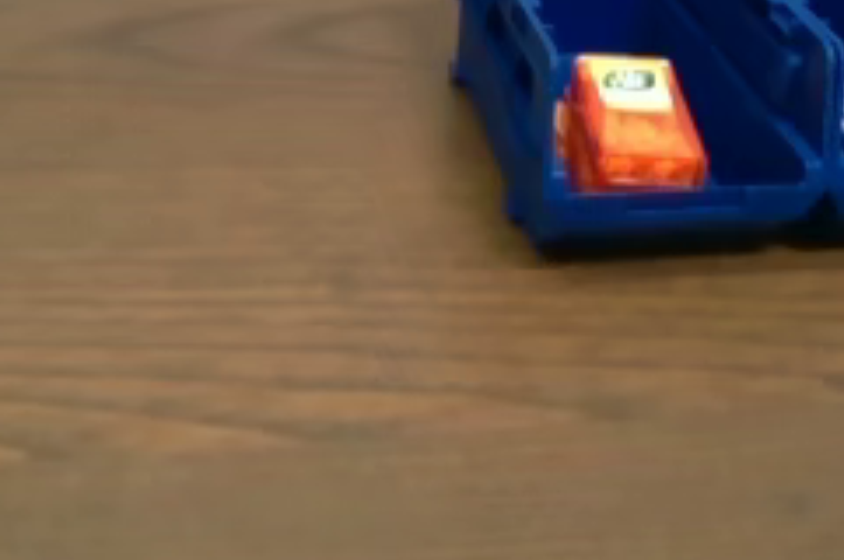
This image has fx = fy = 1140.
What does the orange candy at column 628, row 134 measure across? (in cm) 4.5 centimetres or so.
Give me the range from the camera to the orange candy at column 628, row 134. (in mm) It's 390 millimetres away.
